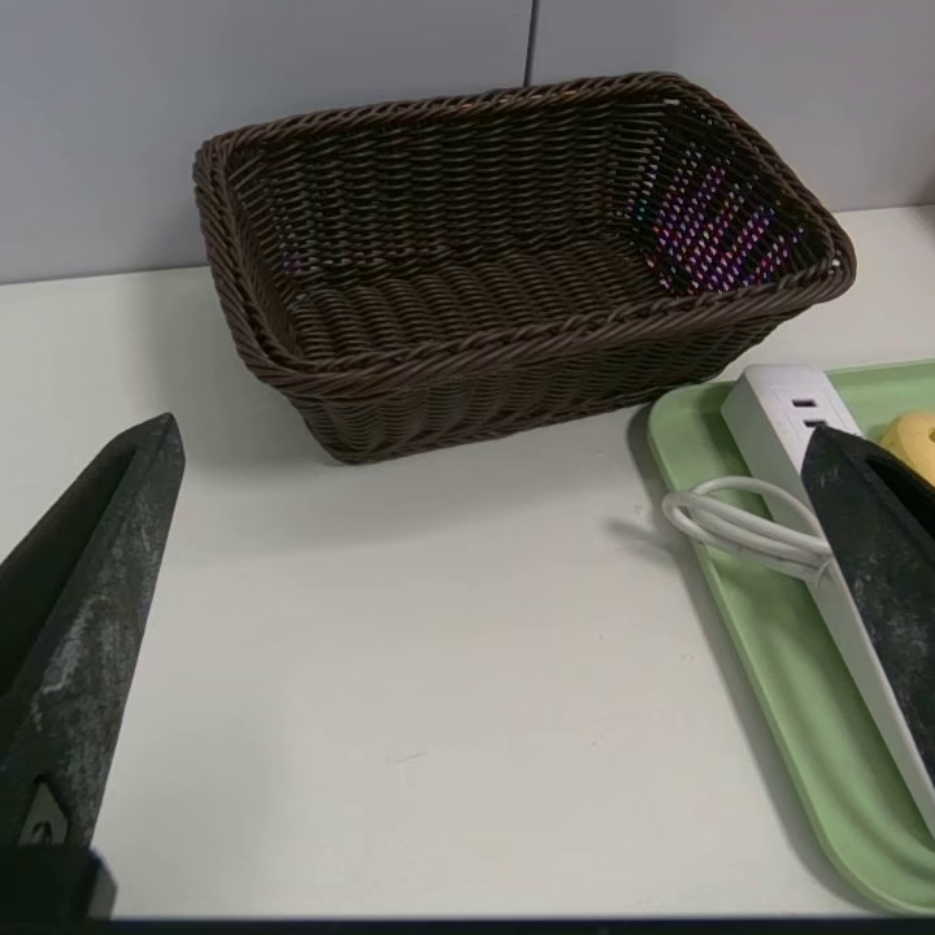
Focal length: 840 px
Input: Which side should I shove the power strip from, left or right, so it slides out of the frame across the more distant side edge?
Output: Right.
Input: Would the power strip appear on the right or left if this photo were shown mirrored?
Output: Left.
